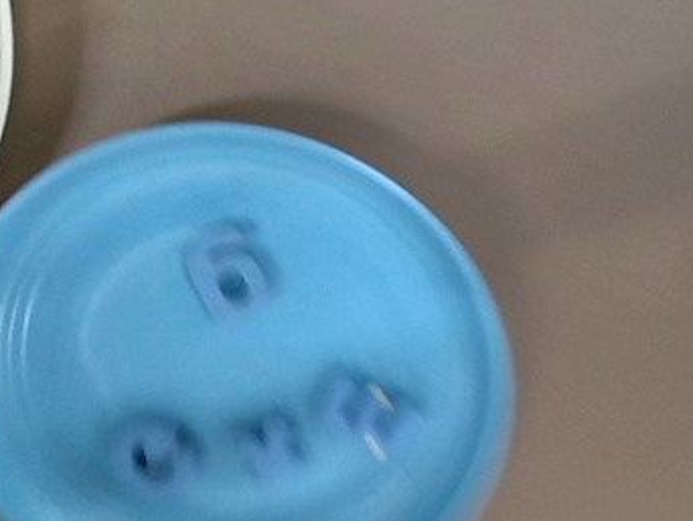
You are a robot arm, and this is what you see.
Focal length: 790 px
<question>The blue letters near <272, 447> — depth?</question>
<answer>It's 30.3 centimetres away.</answer>
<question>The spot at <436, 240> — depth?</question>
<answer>It's 26.4 centimetres away.</answer>
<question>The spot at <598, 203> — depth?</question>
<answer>It's 28.4 centimetres away.</answer>
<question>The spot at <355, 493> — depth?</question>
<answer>It's 31.0 centimetres away.</answer>
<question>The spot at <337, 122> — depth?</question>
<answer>It's 27.4 centimetres away.</answer>
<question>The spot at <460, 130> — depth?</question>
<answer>It's 27.5 centimetres away.</answer>
